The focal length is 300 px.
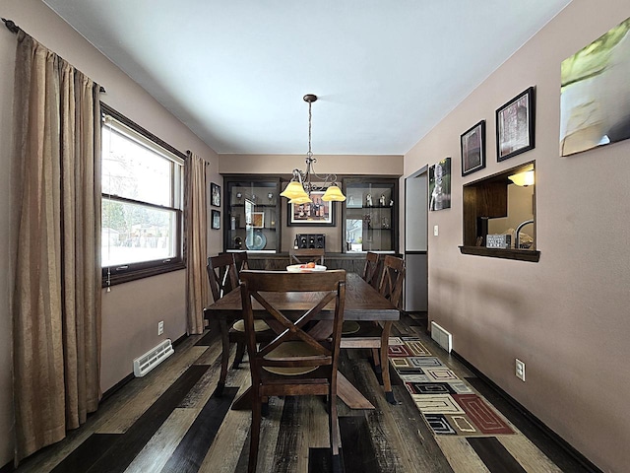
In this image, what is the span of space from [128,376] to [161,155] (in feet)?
6.83

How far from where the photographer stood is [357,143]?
4.23 metres

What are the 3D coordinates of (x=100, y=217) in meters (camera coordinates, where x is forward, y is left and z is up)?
(2.09, 1.48, 0.13)

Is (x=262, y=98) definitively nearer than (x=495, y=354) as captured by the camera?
No

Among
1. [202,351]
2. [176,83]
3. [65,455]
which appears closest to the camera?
[65,455]

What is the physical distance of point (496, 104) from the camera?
2.33 metres

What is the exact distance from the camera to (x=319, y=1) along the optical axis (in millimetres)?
1643

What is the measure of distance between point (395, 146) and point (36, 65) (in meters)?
3.83

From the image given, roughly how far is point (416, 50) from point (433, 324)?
9.06 ft

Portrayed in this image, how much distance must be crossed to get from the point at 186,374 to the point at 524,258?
275 centimetres

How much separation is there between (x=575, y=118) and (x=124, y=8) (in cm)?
254

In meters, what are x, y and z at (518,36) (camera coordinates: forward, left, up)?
(1.95, -1.31, 1.28)

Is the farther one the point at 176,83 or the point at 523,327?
the point at 176,83

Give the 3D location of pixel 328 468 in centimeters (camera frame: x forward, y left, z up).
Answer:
(154, -7, -118)

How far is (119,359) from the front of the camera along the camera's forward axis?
93.0 inches

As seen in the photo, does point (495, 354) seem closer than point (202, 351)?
Yes

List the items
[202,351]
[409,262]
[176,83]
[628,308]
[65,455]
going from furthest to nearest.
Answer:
[409,262] → [202,351] → [176,83] → [65,455] → [628,308]

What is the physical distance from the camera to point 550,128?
1.79 metres

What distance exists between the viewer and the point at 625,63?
133 cm

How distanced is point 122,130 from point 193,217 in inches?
53.2

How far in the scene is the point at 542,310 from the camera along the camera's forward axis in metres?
1.86

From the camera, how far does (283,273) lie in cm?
140

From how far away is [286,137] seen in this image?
13.0 ft
